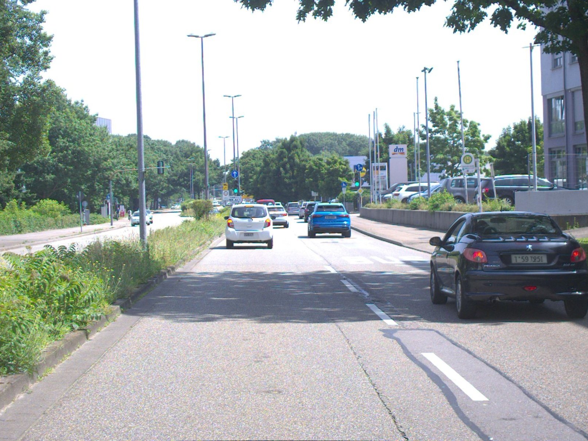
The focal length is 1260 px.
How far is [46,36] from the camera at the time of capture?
59.6 meters

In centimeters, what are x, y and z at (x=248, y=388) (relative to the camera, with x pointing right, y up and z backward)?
(-37, -136, -1027)

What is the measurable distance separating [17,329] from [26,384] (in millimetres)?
743

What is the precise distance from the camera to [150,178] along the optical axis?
30.8 metres

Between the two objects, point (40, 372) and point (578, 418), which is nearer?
point (578, 418)

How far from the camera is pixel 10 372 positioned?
394 inches

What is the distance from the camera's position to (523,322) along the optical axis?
15794 mm

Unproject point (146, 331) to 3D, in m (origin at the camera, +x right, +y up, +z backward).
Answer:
(-1.73, -1.29, -14.72)

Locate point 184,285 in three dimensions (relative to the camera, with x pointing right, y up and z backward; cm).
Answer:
(-202, -118, -2308)

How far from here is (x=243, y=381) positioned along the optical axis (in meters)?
10.7

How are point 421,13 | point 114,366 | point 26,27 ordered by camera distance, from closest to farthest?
point 114,366 → point 421,13 → point 26,27

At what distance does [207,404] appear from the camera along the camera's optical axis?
372 inches

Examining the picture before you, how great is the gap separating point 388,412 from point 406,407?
0.19 metres

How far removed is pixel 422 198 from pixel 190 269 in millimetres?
48157

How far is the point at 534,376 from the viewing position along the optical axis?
11.0m

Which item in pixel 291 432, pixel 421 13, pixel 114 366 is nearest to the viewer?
pixel 291 432

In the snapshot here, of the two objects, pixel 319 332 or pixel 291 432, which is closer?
pixel 291 432

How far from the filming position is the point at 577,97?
76672 millimetres

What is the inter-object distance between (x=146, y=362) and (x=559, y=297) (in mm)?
5621

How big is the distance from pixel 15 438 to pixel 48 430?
0.37m

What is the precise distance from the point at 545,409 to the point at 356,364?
287 centimetres

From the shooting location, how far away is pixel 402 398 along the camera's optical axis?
983cm

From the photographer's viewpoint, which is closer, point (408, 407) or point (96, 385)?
point (408, 407)
